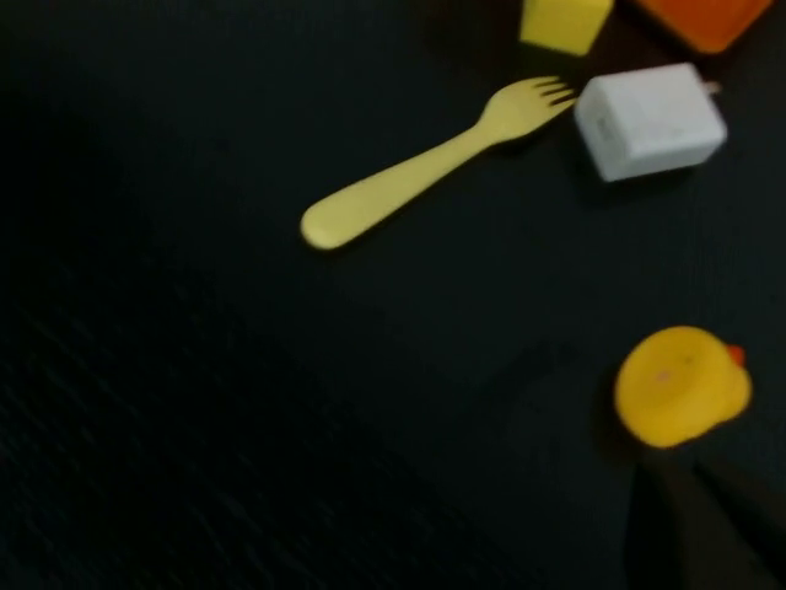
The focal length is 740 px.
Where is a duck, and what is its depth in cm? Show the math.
Pixel: (683, 385)
Edge pixels: (618, 416), (730, 356)
Apparent size = √((730 - 618)² + (416 - 356)²) = 127 px
Real size ≈ 5.1 cm
Depth = focal length × real size / apparent size = 740 × 5.1 / 127 = 29.7 cm
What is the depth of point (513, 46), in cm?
40.3
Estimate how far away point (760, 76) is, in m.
0.422
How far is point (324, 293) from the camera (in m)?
0.326
